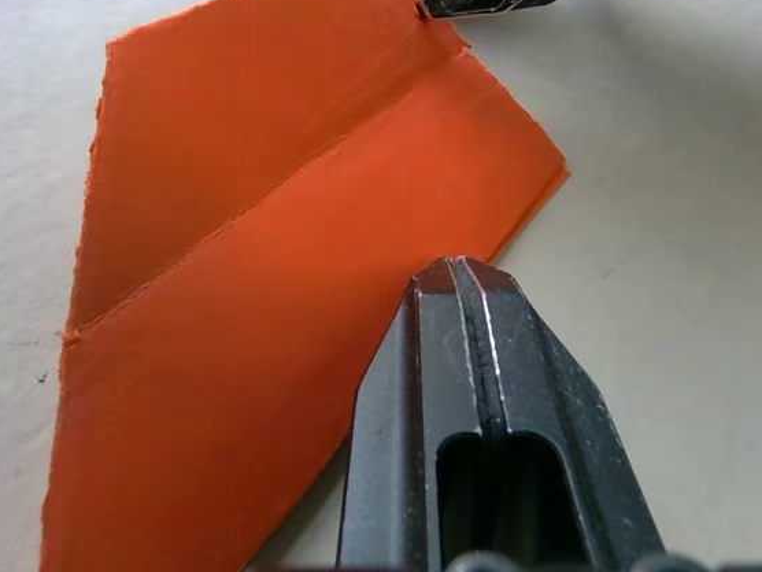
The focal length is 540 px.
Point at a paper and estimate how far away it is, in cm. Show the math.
Pixel: (304, 140)
Edge pixels: (53, 454), (416, 17)
Apparent size = √((416 − 53)² + (454 − 17)²) = 568 px
Actual size ≈ 11.0 cm
Depth = focal length × actual size / apparent size = 540 × 11.0 / 568 = 10.5 cm
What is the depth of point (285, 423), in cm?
8.2
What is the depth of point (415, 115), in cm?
12.1
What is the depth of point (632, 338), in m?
0.11
